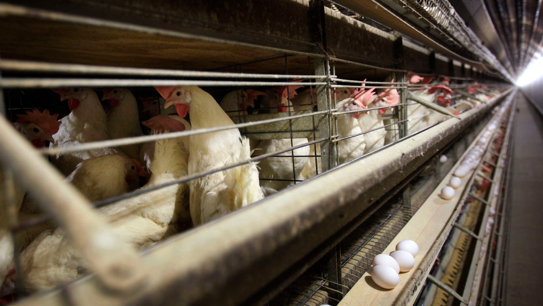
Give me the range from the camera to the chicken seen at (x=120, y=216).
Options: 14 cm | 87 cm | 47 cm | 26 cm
47 cm
